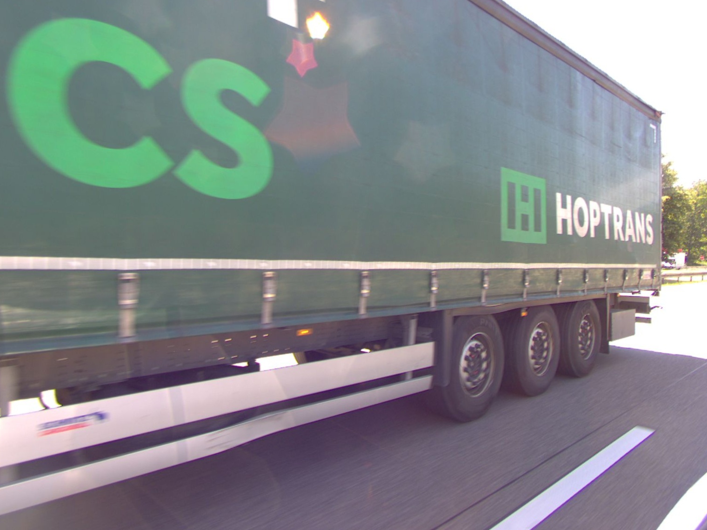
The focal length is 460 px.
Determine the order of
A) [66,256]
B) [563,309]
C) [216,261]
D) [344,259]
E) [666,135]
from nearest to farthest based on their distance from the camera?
[66,256] < [216,261] < [344,259] < [563,309] < [666,135]

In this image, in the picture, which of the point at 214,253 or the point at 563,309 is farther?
the point at 563,309

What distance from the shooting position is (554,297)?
5307mm

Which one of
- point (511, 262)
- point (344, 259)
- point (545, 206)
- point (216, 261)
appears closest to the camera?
point (216, 261)

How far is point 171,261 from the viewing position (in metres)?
2.20

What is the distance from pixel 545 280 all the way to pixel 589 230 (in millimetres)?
1374

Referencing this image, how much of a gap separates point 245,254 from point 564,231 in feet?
13.7

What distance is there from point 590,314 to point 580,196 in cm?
159

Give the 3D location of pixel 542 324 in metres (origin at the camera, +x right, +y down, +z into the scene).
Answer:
(2.09, 0.63, 5.21)

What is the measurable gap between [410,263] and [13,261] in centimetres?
242

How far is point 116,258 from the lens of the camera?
2033 mm

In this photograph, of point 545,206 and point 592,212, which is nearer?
point 545,206

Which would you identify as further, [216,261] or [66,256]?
[216,261]

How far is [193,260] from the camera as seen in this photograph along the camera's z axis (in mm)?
2297

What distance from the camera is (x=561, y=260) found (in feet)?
17.6

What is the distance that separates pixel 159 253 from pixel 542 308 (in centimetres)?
433

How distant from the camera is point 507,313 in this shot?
5735mm

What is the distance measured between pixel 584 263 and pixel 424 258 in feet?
10.6

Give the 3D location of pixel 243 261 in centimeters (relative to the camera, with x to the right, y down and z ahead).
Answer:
(-60, -2, 248)

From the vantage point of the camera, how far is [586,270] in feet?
19.2

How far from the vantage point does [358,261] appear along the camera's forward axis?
307cm

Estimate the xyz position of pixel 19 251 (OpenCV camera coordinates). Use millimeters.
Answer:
(-1327, -51, 1776)

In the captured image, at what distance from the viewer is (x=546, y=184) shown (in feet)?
16.6
